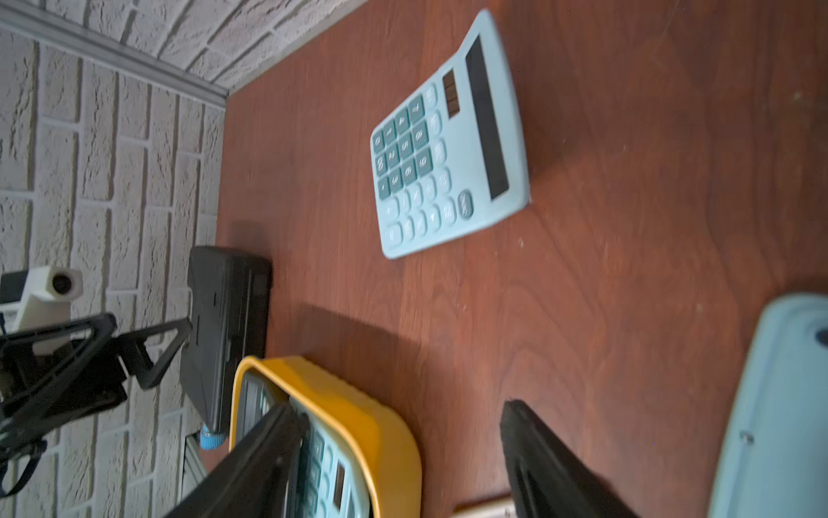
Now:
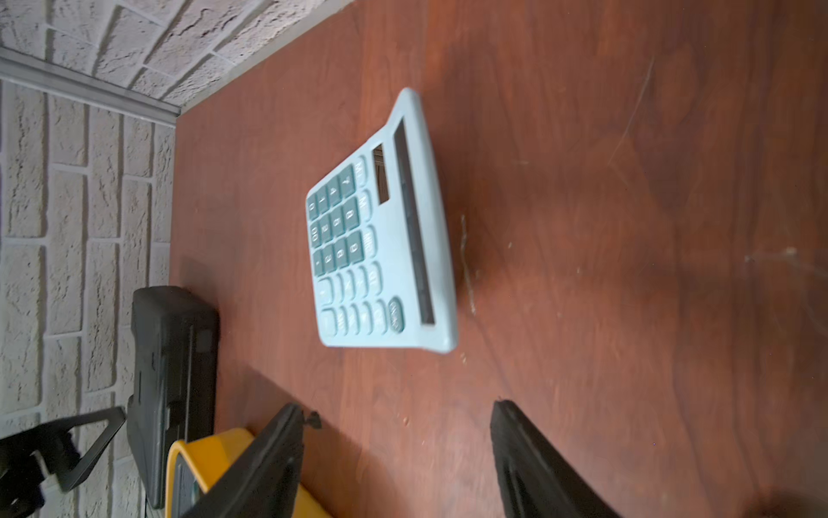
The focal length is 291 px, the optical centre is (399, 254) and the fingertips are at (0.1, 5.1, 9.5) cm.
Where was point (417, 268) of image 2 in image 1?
[488, 157]
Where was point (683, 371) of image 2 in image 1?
[713, 204]
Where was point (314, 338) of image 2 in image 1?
[375, 258]
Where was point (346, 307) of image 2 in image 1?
[414, 215]
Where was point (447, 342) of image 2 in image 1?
[520, 199]
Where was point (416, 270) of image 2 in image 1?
[487, 159]
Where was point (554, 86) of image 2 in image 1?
[603, 6]
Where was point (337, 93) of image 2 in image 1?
[399, 46]
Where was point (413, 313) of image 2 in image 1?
[483, 196]
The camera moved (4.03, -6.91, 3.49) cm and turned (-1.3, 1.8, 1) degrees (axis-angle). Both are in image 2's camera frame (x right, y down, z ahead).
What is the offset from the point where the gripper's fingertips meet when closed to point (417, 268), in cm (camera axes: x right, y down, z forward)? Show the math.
Match in image 1: (488, 157)
Lens distortion: small
Without the rotation = (488, 157) rotated by (1.3, -1.8, -1) degrees = (477, 149)
Disparity in y = 149 - 268 = -119 px
Pixels from centre = 149 - 254 = -105 px
Depth = (focal length * move down - pixels from centre * move ahead) / disparity = (291 * (-6.91) - (-105) * 3.49) / (-119) = (-2010.81 - (-366.45)) / (-119) = -1644.36 / (-119) = 13.8 cm
Right of the camera = (x - centre x) * depth / focal length = (417 - 399) * 13.8 / 291 = 0.9 cm
Down from the camera = (y - centre y) * depth / focal length = (268 - 254) * 13.8 / 291 = 0.7 cm
Offset = (right, down, depth) - fingertips = (0.9, 0.7, 13.8) - (0.1, 5.1, 9.5) = (0.8, -4.4, 4.3) cm
Between the fingers? no
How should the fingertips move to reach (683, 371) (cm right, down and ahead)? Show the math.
Match in image 1: (713, 204)
Lens distortion: small
Without the rotation = (713, 204) rotated by (1.3, -1.8, -1) degrees = (694, 194)
Disparity in y = 194 - 371 = -177 px
Pixels from centre = 194 - 254 = -60 px
Depth = (focal length * move down - pixels from centre * move ahead) / disparity = (291 * (-6.91) - (-60) * 3.49) / (-177) = (-2010.81 - (-209.4)) / (-177) = -1801.41 / (-177) = 10.2 cm
Right of the camera ~ 10.0 cm
Down from the camera ~ 3.8 cm
Offset = (right, down, depth) - fingertips = (10.0, 3.8, 10.2) - (0.1, 5.1, 9.5) = (9.9, -1.3, 0.7) cm
Between the fingers? no
